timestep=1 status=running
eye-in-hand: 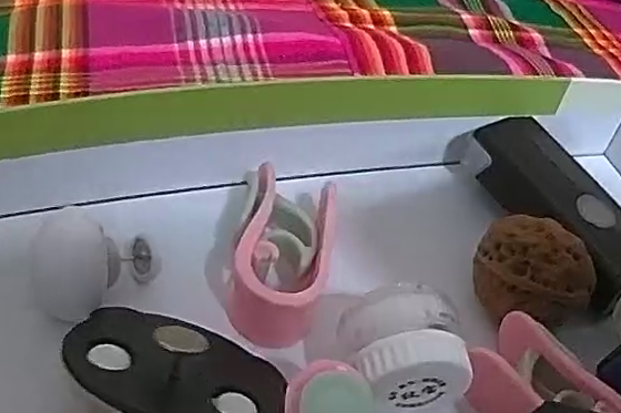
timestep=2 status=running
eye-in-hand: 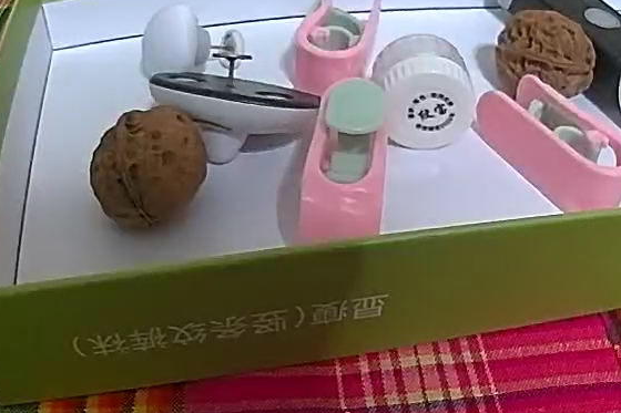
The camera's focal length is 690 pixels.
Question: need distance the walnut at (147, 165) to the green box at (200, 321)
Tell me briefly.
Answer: About 4.6 cm, straight-line.

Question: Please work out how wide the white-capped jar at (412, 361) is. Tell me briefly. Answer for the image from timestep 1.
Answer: My estimate is 2.3 cm.

